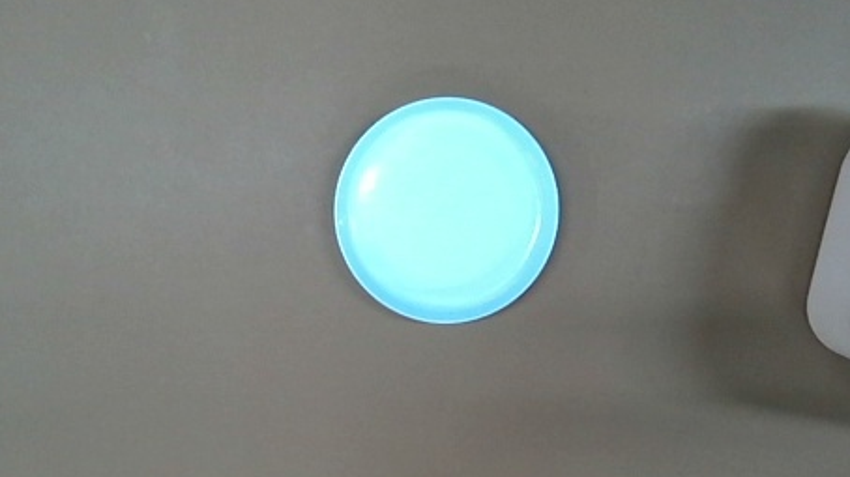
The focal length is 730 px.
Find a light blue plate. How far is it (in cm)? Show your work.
Position in the image: (448, 193)
Edge pixels: (447, 98), (447, 322)
Size in pixels = 322 - 98 = 224 px
Actual size ≈ 18.6 cm
Distance = focal length · actual size / size in pixels = 730 · 18.6 / 224 = 60.6 cm
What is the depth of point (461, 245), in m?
0.618
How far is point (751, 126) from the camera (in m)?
0.604
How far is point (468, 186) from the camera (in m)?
0.611
